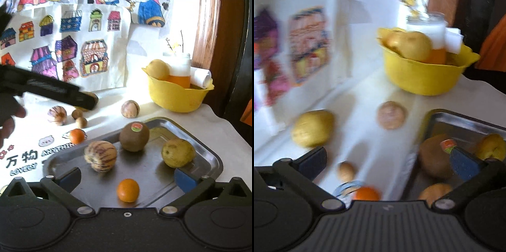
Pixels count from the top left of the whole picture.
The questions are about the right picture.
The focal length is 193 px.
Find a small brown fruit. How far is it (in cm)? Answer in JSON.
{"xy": [346, 171], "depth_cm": 22.9}
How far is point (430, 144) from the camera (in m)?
0.253
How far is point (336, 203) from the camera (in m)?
0.062
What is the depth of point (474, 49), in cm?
69.6
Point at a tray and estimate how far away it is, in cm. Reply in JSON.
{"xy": [478, 124], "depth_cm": 33.4}
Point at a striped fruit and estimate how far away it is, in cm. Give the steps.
Position in the image: (391, 115)
Opposite edges: (377, 111), (404, 121)
Size in the image = sqrt((404 - 377)**2 + (121 - 111)**2) = 29 px
True size ~ 4.8 cm
Depth = focal length * true size / size in the image = 193 * 4.8 / 29 = 31.9 cm
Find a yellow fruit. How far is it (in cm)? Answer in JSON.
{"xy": [312, 128], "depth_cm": 24.5}
